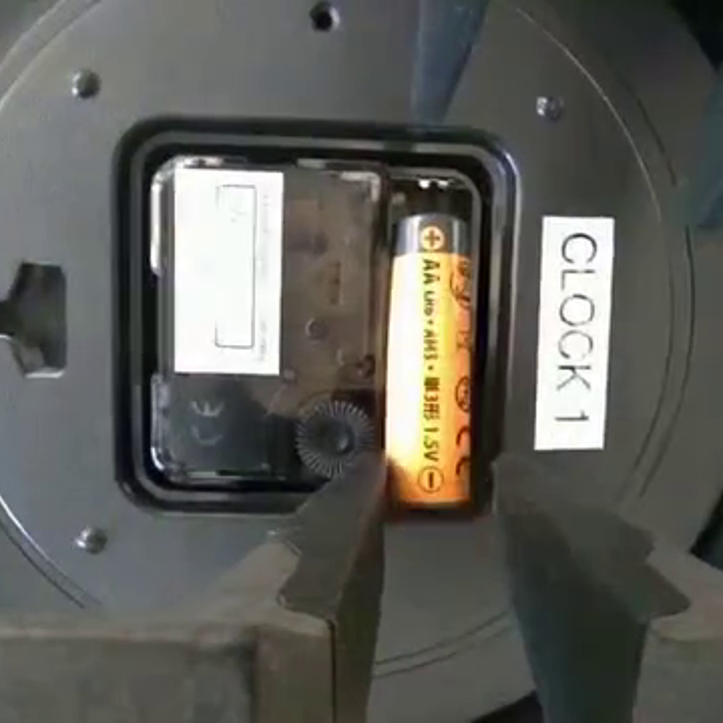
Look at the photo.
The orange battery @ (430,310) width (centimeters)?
1.4cm
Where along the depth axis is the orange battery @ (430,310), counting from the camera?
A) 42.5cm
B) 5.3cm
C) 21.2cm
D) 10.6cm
D
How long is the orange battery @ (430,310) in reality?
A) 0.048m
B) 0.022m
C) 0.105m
A
